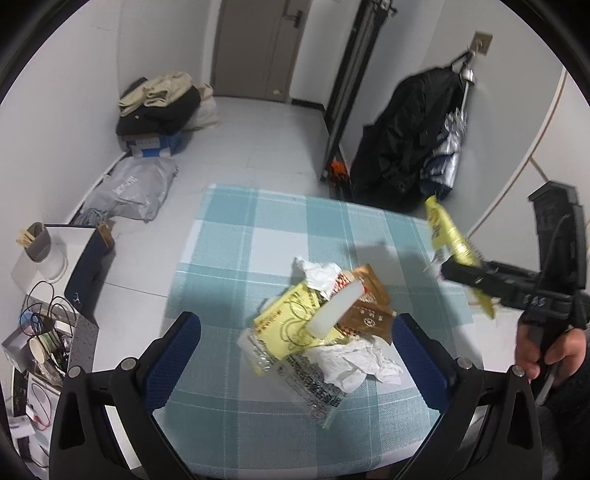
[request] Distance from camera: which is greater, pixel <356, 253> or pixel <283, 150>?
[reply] pixel <283, 150>
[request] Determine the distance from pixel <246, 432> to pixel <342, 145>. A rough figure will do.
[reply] 1372 mm
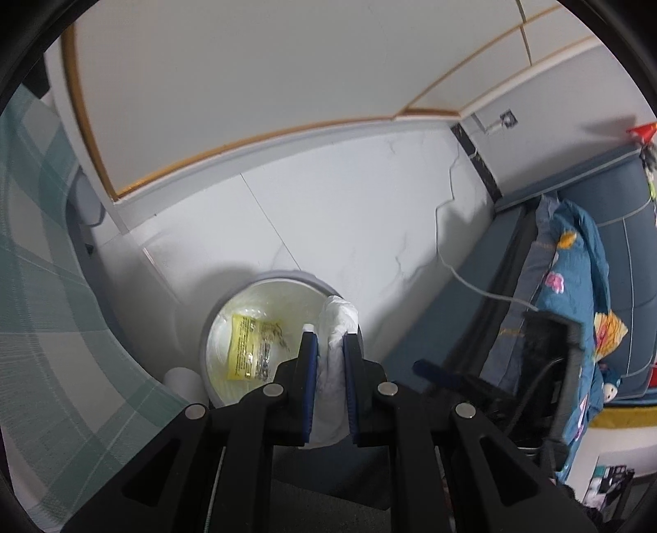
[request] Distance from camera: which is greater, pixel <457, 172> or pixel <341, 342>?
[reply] pixel <457, 172>
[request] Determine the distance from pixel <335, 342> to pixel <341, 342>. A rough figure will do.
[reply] 3 mm
